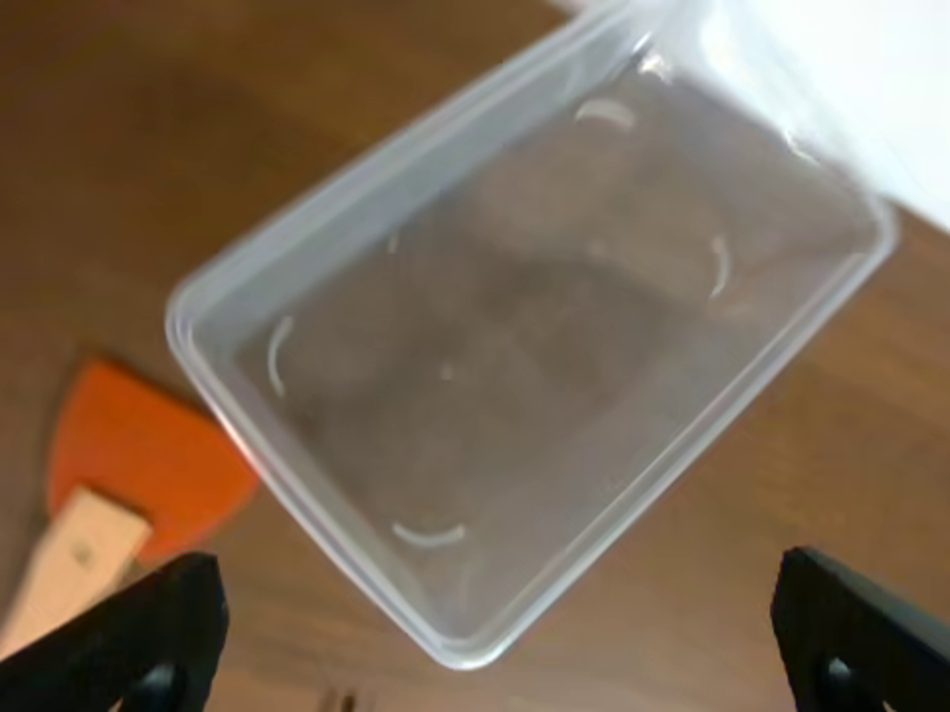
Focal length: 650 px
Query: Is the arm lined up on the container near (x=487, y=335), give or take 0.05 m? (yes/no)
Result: no
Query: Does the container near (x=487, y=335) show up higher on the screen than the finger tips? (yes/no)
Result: Yes.
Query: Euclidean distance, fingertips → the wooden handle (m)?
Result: The wooden handle is located 0.272 m from the end effector's fingertips.
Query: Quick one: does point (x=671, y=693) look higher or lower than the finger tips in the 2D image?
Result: Point (x=671, y=693) is lower in the 2D image.
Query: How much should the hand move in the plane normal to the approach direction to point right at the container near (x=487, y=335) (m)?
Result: The in-plane displacement from the gripper axis to the container near (x=487, y=335) amounts to 0.009 m to the left and 0.080 m down.
